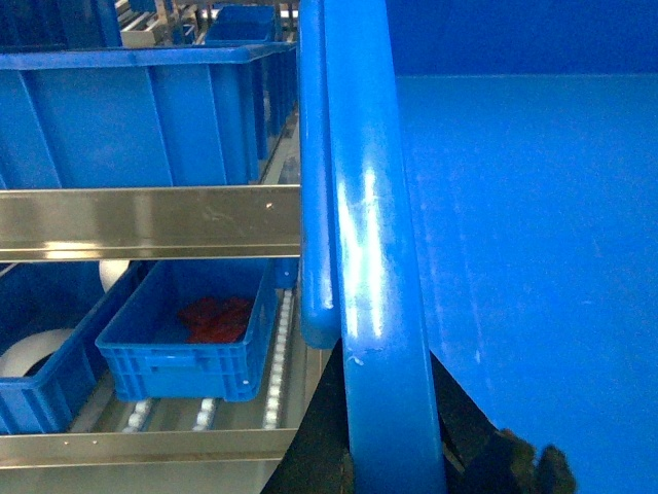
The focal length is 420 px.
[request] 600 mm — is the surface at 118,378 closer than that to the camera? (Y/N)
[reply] N
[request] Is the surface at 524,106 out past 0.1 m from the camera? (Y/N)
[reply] Y
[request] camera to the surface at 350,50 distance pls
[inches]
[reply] 3.9 in
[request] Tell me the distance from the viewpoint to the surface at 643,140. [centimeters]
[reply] 29.3 cm
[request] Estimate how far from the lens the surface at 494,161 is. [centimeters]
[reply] 27.5 cm
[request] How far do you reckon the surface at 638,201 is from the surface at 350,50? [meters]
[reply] 0.264 m
